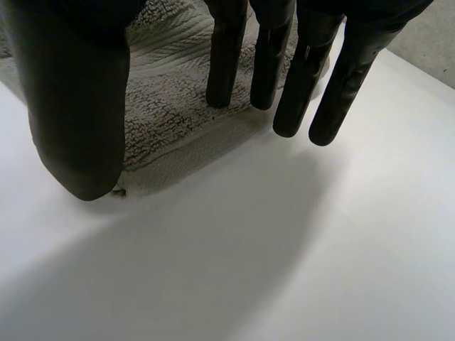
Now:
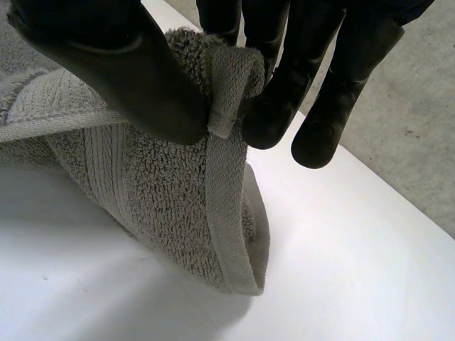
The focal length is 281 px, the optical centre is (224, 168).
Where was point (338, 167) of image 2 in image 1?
[409, 77]
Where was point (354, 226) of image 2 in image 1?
[446, 127]
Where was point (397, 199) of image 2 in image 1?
out of view
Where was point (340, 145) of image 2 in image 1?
[404, 61]
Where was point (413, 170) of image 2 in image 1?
out of view
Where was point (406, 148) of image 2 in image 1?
out of view
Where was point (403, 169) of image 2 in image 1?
out of view
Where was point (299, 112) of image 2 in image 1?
hidden
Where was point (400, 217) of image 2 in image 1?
out of view
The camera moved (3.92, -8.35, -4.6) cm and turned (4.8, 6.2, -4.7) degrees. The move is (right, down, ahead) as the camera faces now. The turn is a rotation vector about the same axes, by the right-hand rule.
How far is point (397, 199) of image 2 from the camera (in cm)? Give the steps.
Same point in image 1: out of view, so can't triangulate
Depth ≈ 56.8 cm
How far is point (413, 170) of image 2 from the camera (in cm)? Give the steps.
Same point in image 1: out of view, so can't triangulate
Depth ≈ 57.8 cm
